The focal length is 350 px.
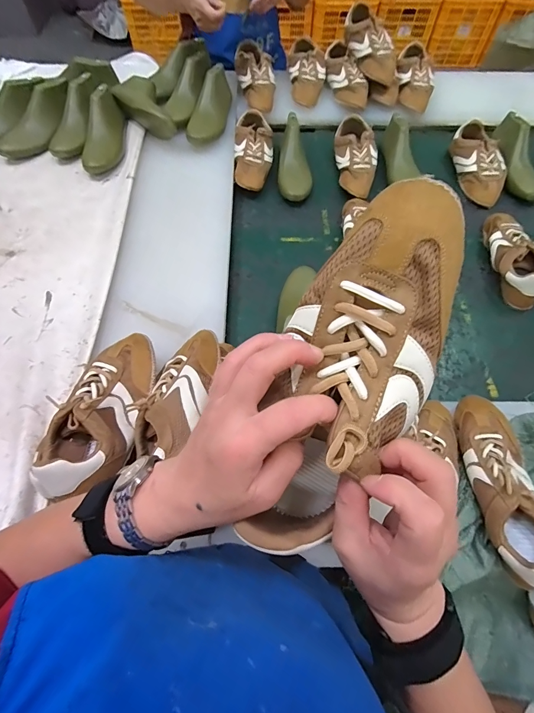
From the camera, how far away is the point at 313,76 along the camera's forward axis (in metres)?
1.012

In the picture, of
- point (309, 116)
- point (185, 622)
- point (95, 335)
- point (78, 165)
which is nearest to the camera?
point (185, 622)

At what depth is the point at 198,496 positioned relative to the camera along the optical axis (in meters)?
0.208

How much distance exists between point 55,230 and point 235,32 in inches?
35.09

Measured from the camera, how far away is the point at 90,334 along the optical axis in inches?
25.47

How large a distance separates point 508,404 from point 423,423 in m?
0.193

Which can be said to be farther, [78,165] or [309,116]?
[309,116]

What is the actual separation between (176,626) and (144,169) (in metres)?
0.942

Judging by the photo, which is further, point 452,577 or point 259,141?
point 259,141

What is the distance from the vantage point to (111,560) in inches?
9.04

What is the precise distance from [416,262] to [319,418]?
11.0 cm

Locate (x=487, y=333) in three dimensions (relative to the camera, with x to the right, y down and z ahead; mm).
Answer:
(457, -48, 730)

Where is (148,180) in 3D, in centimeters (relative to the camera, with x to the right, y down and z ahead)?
(-28.3, -42.1, 84.3)

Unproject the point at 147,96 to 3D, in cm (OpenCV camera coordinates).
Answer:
(-31.3, -68.5, 92.8)

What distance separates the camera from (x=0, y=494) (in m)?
0.517

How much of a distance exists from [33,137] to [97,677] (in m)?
1.121

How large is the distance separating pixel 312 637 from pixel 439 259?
24.5cm

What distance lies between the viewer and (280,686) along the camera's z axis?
7.09 inches

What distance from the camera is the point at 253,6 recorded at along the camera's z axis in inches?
37.34

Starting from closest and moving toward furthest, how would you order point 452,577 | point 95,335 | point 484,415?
point 452,577, point 484,415, point 95,335

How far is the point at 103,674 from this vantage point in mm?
154

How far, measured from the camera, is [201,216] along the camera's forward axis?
78.3cm

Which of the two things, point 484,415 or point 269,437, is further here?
point 484,415
